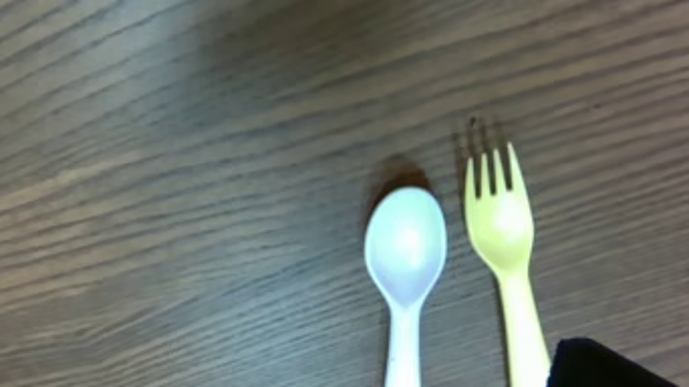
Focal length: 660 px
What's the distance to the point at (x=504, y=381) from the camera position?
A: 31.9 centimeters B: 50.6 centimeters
A
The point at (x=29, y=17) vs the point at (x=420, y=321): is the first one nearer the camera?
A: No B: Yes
B
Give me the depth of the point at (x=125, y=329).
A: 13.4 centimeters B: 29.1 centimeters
B
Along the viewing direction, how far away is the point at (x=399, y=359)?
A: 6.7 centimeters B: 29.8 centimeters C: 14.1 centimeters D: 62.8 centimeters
B
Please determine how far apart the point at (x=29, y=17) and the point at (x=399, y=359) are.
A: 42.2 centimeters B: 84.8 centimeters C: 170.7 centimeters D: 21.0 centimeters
D
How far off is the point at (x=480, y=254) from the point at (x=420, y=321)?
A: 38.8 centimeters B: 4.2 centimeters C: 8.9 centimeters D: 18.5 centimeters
B
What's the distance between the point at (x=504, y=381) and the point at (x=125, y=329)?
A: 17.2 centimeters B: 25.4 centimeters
A
